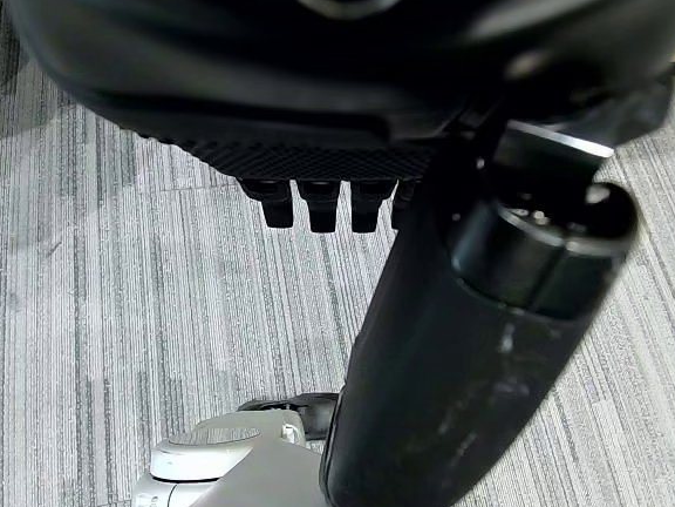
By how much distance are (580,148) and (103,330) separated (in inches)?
27.19

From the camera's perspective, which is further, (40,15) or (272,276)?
(272,276)

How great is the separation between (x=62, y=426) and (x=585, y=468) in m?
0.84

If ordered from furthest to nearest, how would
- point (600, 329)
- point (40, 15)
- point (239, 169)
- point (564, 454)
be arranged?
point (600, 329) > point (564, 454) > point (239, 169) > point (40, 15)

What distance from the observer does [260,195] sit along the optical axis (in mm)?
129

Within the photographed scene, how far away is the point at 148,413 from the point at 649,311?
3.039 ft

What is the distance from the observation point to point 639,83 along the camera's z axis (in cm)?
4.6

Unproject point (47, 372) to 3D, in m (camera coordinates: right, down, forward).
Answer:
(-0.450, 0.185, 0.558)

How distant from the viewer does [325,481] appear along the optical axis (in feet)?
0.32

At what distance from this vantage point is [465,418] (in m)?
0.06

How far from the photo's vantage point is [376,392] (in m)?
0.07

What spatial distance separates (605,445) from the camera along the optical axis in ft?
1.92

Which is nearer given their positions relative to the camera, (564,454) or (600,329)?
(564,454)

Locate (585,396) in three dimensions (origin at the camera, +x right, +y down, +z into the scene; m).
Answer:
(0.441, 0.253, 0.610)

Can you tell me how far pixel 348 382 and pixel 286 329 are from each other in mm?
549

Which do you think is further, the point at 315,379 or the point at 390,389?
the point at 315,379

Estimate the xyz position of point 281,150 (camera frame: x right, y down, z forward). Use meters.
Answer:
(-0.011, -0.020, 0.071)

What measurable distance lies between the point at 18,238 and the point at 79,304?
0.16 m

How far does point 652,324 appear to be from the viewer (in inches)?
26.38

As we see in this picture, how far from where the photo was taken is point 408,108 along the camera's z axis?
5.3 cm

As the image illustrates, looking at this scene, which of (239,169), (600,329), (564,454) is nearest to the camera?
(239,169)

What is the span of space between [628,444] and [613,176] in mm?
548

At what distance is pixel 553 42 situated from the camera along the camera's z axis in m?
0.04
